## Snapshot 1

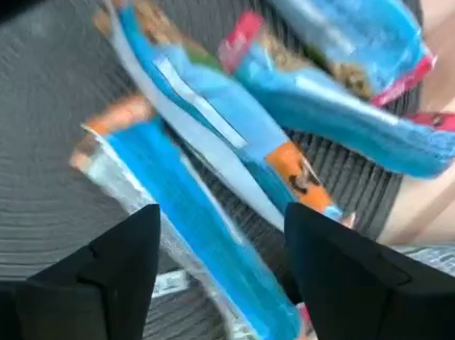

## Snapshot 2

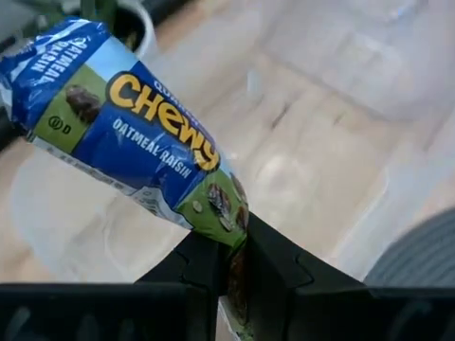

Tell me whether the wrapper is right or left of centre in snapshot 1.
Right.
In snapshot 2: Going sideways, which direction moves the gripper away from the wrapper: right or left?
Right.
